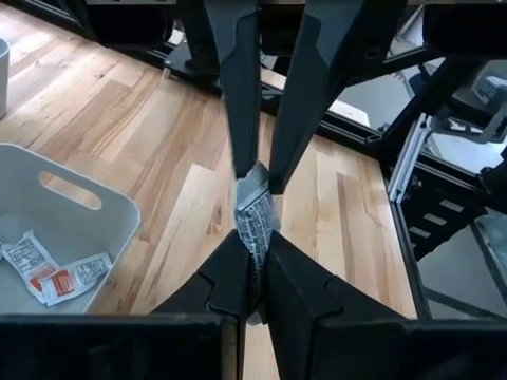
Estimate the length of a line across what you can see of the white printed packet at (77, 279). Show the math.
True span ≈ 2.7 cm
Edges: (71, 264), (83, 292)
Span in the image = √((83 - 71)² + (292 - 264)²) = 30 px
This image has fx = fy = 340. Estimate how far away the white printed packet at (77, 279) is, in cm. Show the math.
Depth = focal length × true span / span in the image = 340 × 2.7 / 30 = 30.6 cm
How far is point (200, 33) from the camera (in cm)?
13.5
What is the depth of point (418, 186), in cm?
63.1
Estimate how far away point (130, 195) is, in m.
0.383
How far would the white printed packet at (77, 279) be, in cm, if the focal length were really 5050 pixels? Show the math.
Depth = focal length × true span / span in the image = 5050 × 2.7 / 30 = 454.5 cm
